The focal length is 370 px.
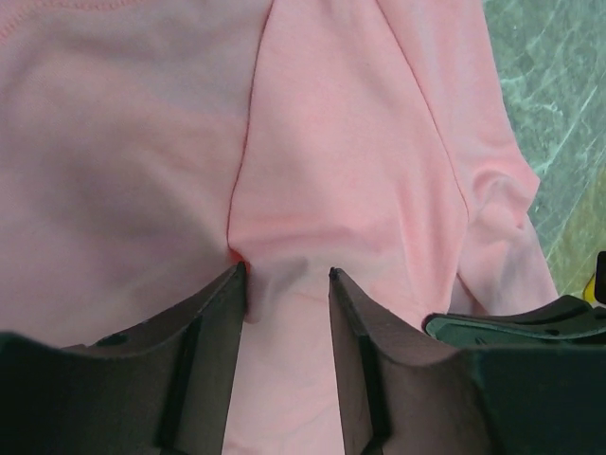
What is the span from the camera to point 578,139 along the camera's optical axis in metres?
0.365

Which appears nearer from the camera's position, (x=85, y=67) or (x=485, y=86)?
(x=85, y=67)

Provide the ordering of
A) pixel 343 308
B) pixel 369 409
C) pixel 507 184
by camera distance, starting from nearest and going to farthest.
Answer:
1. pixel 369 409
2. pixel 343 308
3. pixel 507 184

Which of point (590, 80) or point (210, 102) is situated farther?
point (590, 80)

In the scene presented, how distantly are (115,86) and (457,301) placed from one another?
293mm

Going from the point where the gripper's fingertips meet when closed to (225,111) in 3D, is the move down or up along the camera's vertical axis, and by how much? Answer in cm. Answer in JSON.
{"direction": "up", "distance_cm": 6.4}

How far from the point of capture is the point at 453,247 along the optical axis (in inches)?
9.71

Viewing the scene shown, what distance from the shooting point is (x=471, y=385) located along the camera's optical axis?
33 mm

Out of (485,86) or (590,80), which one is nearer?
(485,86)

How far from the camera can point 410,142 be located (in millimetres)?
212

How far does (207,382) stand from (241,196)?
0.087 m

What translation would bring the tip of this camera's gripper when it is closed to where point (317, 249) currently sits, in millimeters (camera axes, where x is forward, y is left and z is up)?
(39, -14, 8)

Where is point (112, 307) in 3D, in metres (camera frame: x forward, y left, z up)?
(0.144, 0.074, -0.030)

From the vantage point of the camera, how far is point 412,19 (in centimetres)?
18.4

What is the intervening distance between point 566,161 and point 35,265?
0.436m

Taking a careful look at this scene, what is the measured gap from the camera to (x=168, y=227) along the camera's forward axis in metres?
0.148

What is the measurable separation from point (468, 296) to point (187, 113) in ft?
0.916

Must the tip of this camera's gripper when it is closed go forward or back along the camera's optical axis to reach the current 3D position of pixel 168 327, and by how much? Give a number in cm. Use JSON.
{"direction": "back", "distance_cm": 6.6}

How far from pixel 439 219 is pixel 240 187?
13.9 cm

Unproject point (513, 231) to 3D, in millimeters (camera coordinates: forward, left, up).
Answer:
(297, -171, -1)

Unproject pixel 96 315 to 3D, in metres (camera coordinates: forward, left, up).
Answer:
(0.142, 0.079, -0.033)

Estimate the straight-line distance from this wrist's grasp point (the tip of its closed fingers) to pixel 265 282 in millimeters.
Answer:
31

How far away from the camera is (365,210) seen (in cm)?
20.5

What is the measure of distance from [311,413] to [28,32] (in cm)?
24.0

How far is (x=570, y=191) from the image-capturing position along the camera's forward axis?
15.55 inches

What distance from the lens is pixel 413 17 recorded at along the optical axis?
0.602ft

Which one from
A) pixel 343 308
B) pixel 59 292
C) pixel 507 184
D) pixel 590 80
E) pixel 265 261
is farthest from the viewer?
pixel 590 80
